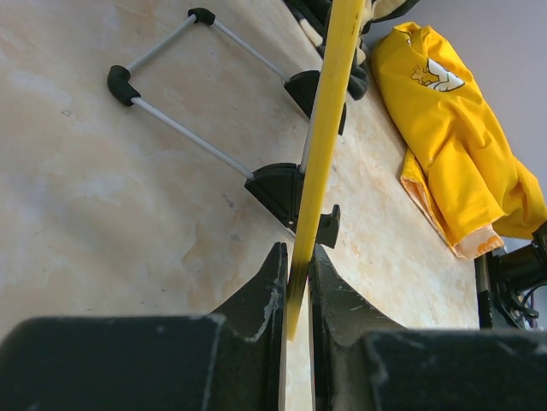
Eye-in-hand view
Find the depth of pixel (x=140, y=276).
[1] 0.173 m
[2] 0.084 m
1
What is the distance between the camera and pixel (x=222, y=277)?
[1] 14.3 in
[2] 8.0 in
2
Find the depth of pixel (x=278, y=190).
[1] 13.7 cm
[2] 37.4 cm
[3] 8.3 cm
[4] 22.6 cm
4
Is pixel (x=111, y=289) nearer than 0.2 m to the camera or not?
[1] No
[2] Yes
2
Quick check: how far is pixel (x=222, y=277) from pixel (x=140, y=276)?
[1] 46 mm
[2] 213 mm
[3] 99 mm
1
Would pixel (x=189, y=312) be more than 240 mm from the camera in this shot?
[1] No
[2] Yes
1
